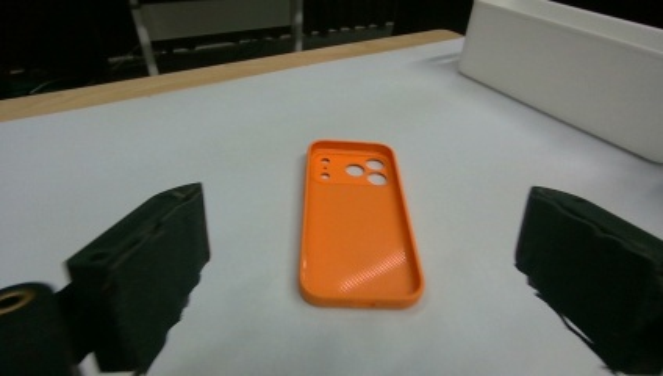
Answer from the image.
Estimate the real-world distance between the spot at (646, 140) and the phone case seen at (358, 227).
The distance is about 316 mm.

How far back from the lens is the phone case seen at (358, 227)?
Roughly 244 mm.

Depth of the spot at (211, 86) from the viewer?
Maybe 397 mm.

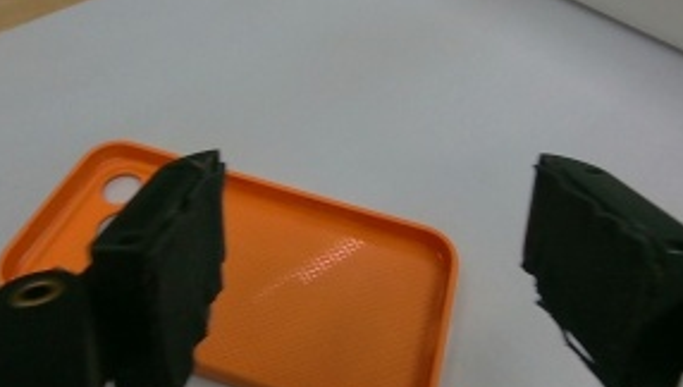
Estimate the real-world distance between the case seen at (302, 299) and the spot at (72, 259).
The distance is about 87 mm.

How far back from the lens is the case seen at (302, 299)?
Roughly 187 mm.

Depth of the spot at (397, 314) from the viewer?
Maybe 185 mm.

